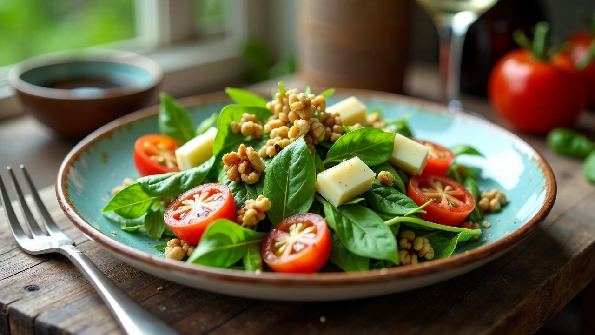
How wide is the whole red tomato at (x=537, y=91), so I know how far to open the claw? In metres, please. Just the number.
0.071
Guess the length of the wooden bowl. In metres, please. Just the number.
0.105
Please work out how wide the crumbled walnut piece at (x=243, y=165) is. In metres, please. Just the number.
0.022
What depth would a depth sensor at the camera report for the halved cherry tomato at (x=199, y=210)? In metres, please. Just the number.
0.455
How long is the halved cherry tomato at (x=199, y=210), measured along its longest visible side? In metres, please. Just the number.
0.035
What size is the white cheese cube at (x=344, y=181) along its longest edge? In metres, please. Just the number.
0.029
